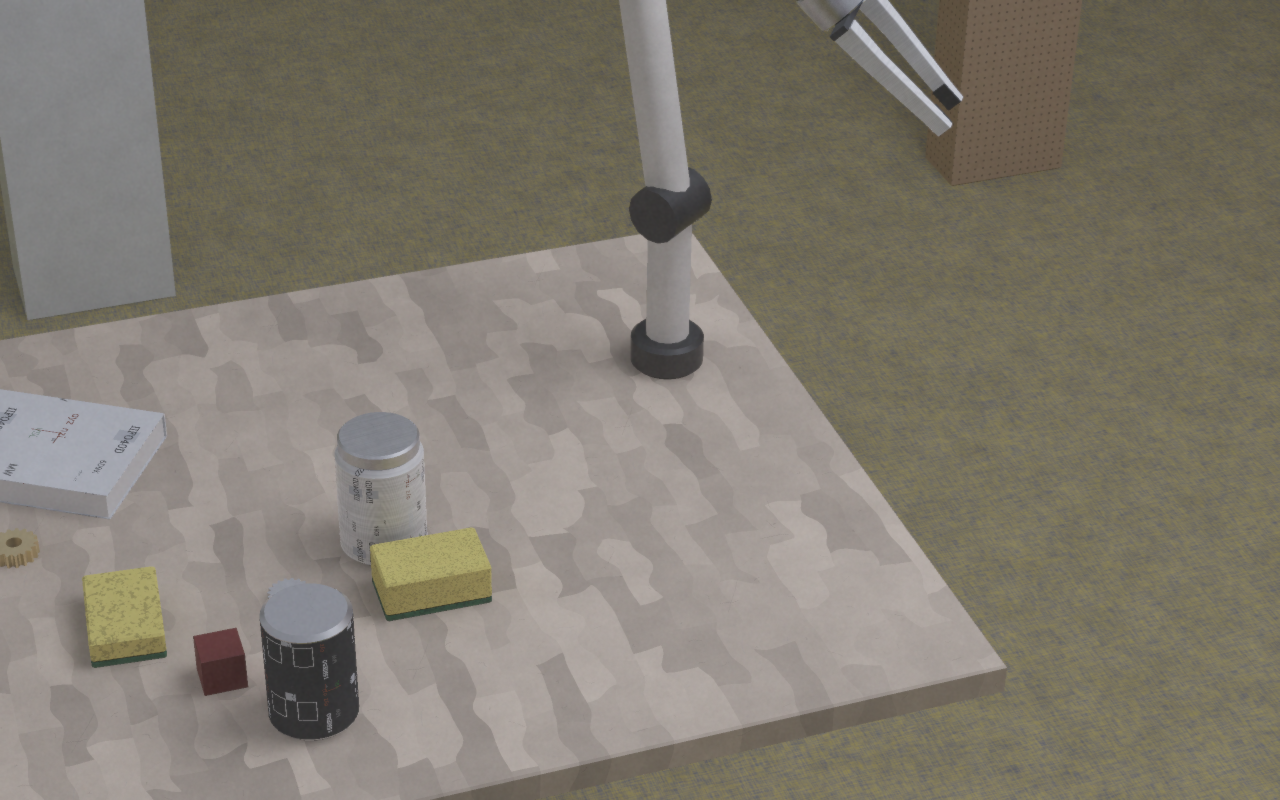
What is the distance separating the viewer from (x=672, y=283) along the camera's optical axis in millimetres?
2386

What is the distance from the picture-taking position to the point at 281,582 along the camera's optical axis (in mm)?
2145

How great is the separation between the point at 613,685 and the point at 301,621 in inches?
10.86

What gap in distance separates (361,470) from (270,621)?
218 mm

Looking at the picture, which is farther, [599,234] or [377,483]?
[599,234]

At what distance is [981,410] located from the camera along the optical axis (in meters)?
3.693

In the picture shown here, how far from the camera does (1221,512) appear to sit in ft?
11.447

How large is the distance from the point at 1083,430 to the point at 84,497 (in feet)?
6.038

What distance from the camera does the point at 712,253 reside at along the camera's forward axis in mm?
4062

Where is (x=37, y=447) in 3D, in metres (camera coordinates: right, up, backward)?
(-0.558, -0.044, -2.278)

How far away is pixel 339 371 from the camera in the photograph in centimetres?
243.9

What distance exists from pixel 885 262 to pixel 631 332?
1660 millimetres

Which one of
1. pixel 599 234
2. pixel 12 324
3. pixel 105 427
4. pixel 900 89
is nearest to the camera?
pixel 900 89

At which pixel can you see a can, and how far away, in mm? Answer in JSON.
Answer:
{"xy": [310, 661], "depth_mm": 1940}

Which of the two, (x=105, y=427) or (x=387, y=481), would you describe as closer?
(x=387, y=481)

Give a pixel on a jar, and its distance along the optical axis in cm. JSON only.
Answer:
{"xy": [379, 482], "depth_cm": 212.2}

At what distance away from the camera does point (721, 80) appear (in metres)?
4.584

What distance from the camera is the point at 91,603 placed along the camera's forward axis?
209.0 cm

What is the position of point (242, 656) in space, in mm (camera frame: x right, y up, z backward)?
(-327, -211, -2024)
